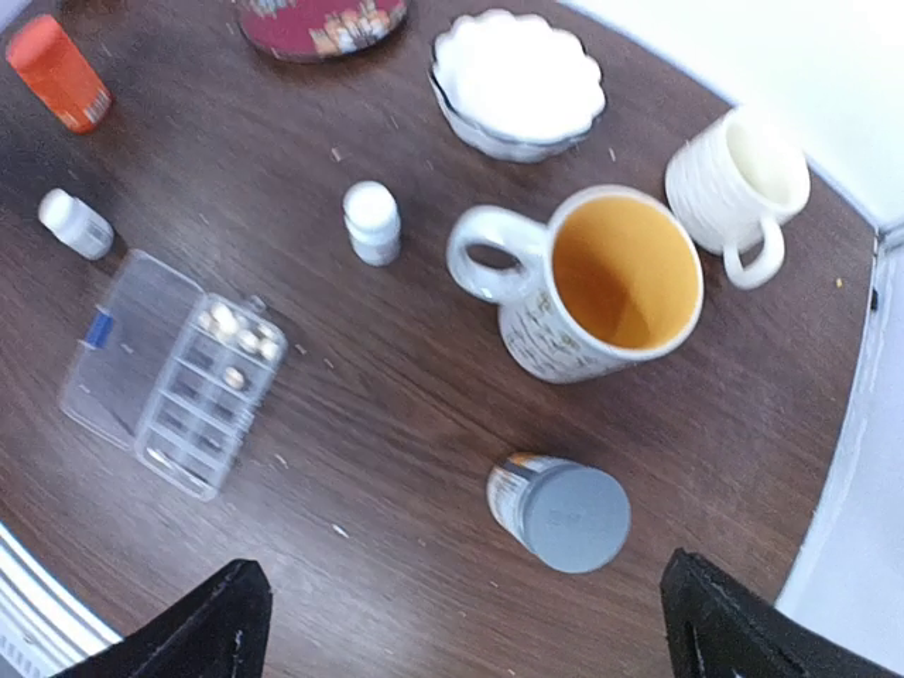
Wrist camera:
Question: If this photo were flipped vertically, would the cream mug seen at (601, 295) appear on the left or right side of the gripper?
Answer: right

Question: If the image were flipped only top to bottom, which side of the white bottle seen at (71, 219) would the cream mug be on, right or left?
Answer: right

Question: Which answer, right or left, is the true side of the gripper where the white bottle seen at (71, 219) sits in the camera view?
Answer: left

